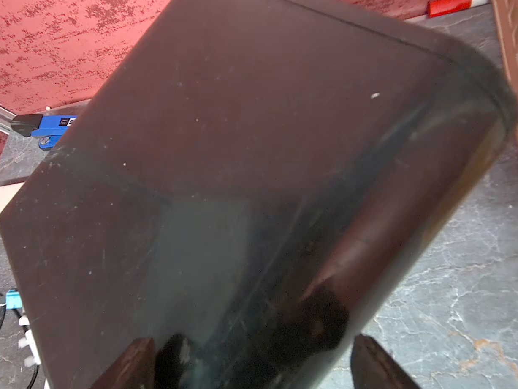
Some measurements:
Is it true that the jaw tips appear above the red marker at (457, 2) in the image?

No.

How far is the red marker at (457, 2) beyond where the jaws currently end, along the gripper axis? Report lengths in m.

Approx. 0.29 metres.

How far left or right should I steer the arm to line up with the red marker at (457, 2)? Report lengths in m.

Around 0.22 metres right.

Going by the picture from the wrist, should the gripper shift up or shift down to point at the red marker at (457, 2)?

I'd say up.

